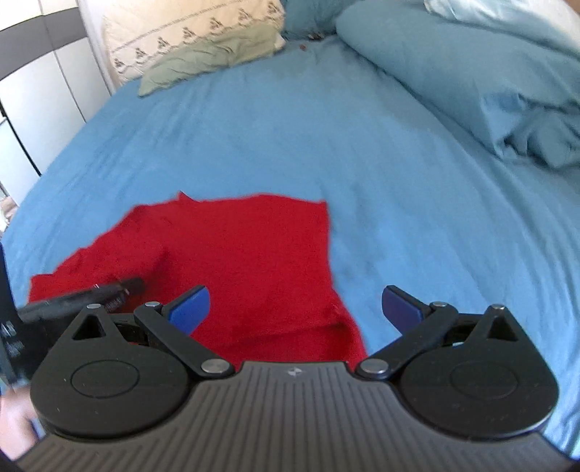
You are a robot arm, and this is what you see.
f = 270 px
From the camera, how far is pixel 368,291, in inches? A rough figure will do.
It's roughly 11 in from the lens.

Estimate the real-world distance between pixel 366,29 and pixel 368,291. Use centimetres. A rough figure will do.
They're about 80 cm apart.

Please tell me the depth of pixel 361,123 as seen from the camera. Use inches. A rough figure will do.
Somewhere near 19 in.

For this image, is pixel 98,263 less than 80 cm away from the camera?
Yes.

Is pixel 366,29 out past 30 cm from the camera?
Yes.

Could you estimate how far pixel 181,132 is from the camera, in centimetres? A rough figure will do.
About 61 cm from the camera.

